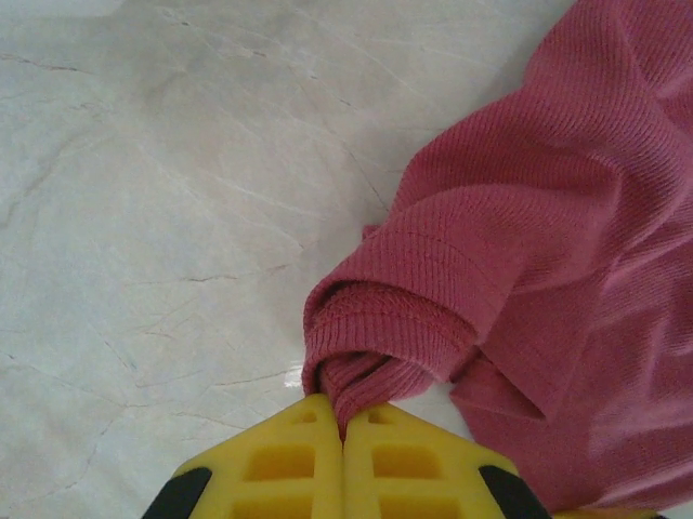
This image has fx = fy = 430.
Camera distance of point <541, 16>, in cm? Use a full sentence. Measured from the camera, point <541, 16> is 15.8 centimetres away.
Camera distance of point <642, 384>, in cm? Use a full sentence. Measured from the camera, point <642, 384> is 18.4 centimetres away.
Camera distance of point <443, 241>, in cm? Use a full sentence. Measured from the camera, point <443, 241> is 10.6 centimetres away.
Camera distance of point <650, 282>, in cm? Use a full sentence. Measured from the camera, point <650, 282> is 17.7 centimetres away.
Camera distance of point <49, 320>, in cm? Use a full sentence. Measured from the camera, point <49, 320> is 20.5 centimetres away.
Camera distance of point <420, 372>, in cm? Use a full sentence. Measured from the camera, point <420, 372> is 8.5 centimetres away.
